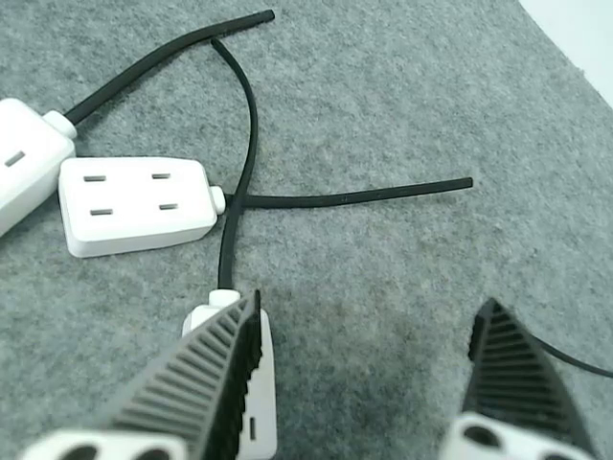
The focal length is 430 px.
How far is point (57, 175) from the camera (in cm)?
14.5
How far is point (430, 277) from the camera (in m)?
0.219
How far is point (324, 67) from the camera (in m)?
0.238
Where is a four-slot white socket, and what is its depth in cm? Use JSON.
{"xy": [134, 206], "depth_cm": 14.5}
